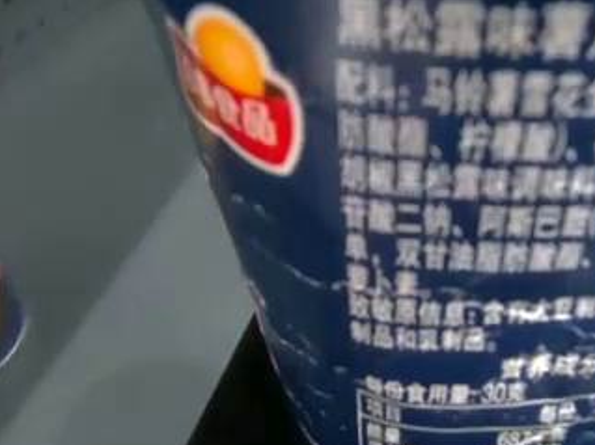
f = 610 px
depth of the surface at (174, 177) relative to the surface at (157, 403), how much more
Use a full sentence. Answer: The front-to-back separation from the surface at (157, 403) back to the surface at (174, 177) is 4.4 inches.
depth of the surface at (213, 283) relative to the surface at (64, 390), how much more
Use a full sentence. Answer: The front-to-back separation from the surface at (64, 390) back to the surface at (213, 283) is 2.0 inches.
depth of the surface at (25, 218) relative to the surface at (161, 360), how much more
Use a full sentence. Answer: The front-to-back separation from the surface at (161, 360) back to the surface at (25, 218) is 2.4 inches.
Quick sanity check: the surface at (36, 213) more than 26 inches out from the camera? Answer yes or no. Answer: No.
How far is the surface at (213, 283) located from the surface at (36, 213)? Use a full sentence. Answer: Measured in 3D, the distance from the surface at (213, 283) to the surface at (36, 213) is 4.0 inches.
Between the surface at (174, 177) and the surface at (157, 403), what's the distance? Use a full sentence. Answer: The segment joining the surface at (174, 177) and the surface at (157, 403) has a length of 5.9 inches.
